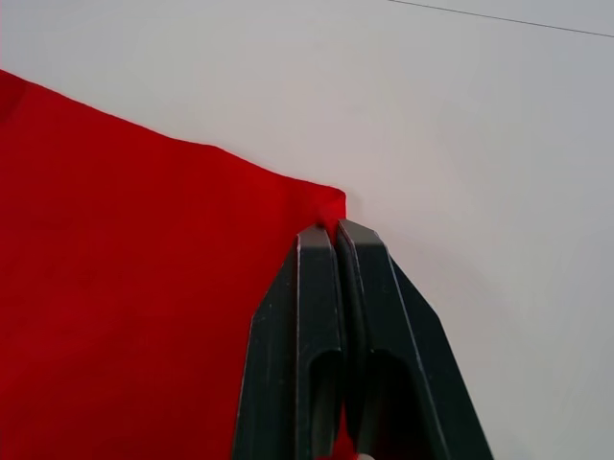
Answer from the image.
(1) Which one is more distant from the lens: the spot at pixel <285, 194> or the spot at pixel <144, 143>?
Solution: The spot at pixel <144, 143>
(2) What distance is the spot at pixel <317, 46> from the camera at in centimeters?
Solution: 17.7 centimeters
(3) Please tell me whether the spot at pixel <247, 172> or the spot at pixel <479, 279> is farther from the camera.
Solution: The spot at pixel <247, 172>
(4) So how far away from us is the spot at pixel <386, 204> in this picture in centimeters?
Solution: 11.7 centimeters
